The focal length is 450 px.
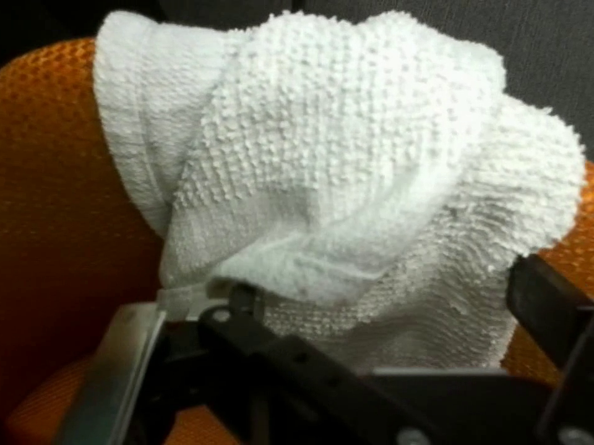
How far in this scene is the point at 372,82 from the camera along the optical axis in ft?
0.468

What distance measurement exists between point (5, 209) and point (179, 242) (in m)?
0.094

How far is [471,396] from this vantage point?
8.6 cm

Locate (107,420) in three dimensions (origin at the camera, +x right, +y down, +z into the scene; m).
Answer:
(-0.034, 0.036, 0.083)

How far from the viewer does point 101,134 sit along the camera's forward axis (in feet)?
0.569

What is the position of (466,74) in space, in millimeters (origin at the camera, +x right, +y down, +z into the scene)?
(55, -48, 146)

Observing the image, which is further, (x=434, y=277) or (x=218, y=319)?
(x=434, y=277)

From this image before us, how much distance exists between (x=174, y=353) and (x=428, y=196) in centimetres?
8.7

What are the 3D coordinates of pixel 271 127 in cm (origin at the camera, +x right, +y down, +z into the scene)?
(-0.8, -3.2, 15.1)

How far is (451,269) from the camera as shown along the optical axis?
16.0 cm

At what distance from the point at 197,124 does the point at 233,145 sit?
0.017 m

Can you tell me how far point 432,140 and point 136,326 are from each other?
10.1 centimetres

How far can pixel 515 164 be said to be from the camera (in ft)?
0.475

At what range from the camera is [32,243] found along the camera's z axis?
0.228 meters

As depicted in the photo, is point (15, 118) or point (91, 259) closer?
point (15, 118)

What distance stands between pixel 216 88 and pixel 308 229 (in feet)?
0.184

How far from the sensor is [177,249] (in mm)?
178

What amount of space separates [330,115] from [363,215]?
0.111ft

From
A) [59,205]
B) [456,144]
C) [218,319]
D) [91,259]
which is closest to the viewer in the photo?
[218,319]

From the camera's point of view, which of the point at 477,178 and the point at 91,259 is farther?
the point at 91,259

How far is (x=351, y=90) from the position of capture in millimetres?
144

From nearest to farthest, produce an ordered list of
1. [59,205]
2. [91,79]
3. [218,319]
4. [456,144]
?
[218,319]
[456,144]
[91,79]
[59,205]

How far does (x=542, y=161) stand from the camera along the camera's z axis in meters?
0.145
